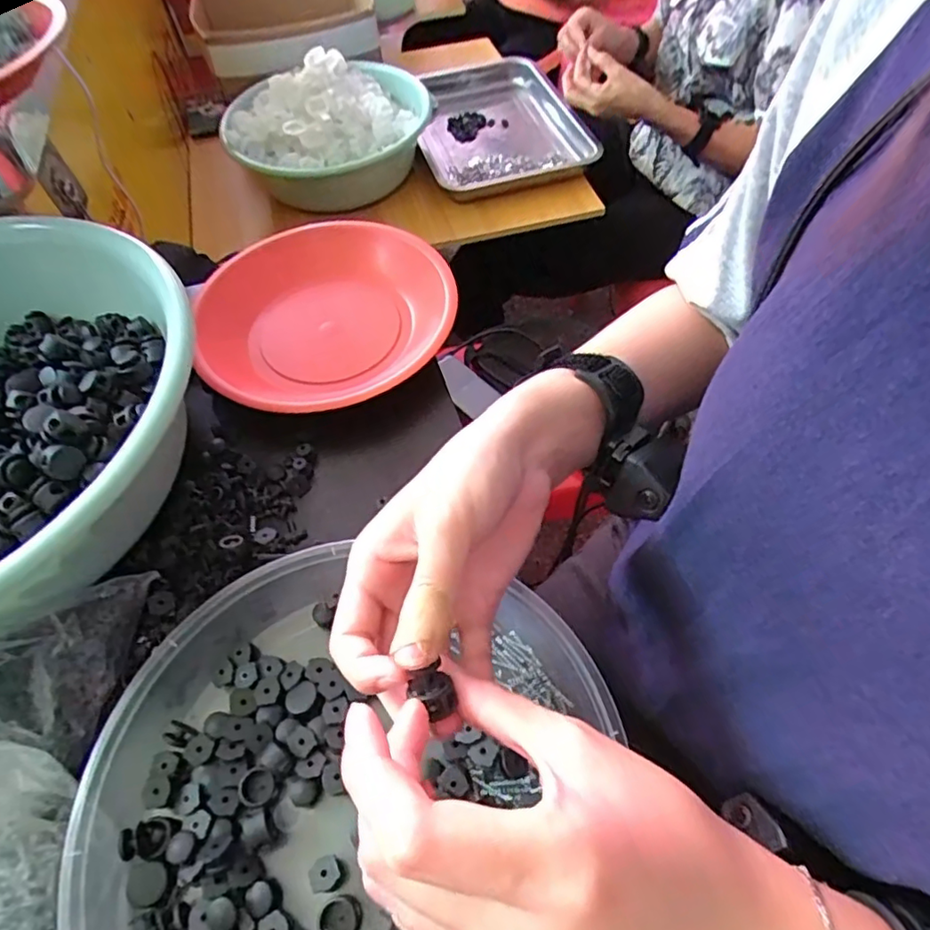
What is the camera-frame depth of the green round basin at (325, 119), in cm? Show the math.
Edges: (221, 120), (430, 120)
True span across the line of sight ≈ 31.6 cm
Span in pixels = 430 − 221 = 209 px
Focal length ≈ 590 px
Depth = focal length × true span ÷ span in pixels = 590 × 31.6 ÷ 209 = 89.2 cm
